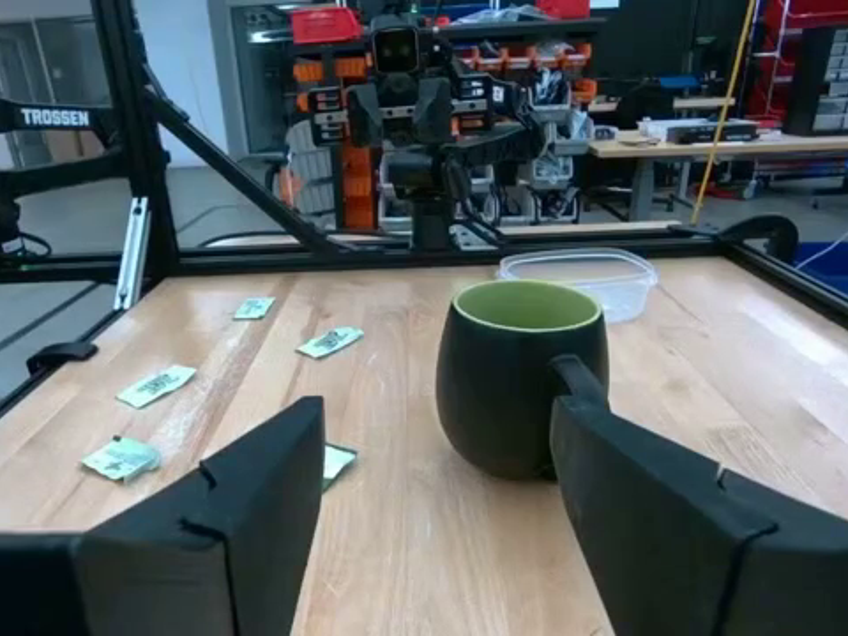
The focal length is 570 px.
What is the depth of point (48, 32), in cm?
510.8
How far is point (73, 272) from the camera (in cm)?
75.8
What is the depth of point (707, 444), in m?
0.371
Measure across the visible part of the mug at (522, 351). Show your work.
Real size ≈ 12.4 cm
Edges: (522, 281), (522, 477)
Size in the image = 477 − 281 = 196 px
